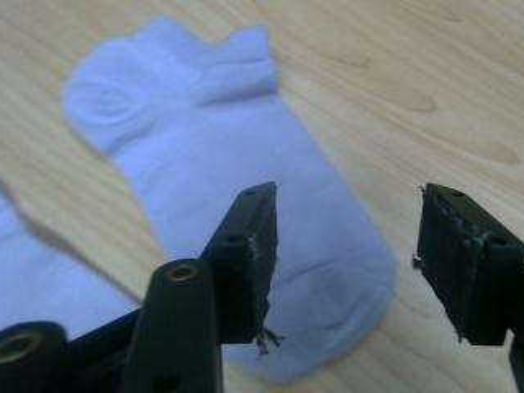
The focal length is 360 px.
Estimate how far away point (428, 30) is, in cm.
20.5
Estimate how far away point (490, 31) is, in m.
0.210
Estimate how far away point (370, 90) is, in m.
0.187
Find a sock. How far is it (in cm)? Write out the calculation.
Location: (172, 103)
Edges: (138, 31), (348, 350)
Apparent size = √((348 - 138)² + (350 - 31)²) = 382 px
True size ≈ 18.6 cm
Distance from the camera = focal length × true size / apparent size = 360 × 18.6 / 382 = 17.5 cm
